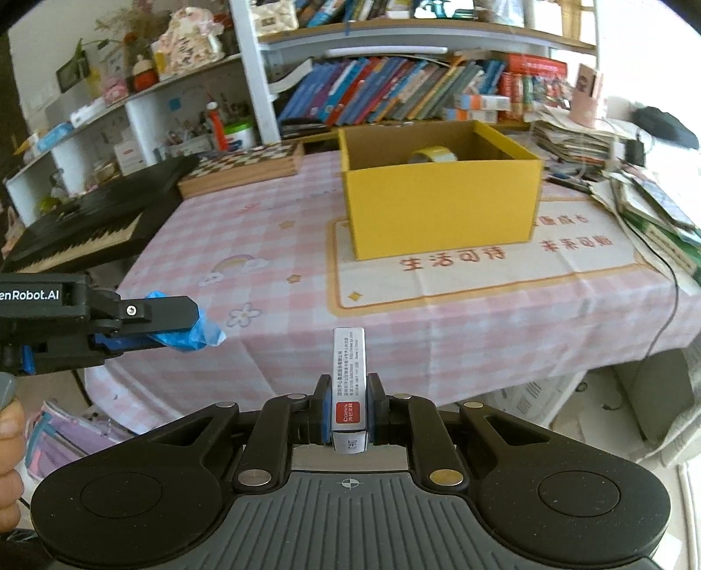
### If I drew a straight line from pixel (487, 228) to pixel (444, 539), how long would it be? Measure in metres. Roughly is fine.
0.39 metres.

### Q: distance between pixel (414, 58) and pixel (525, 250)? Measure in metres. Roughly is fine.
0.63 metres.

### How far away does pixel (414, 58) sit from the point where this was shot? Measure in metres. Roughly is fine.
0.66 metres.

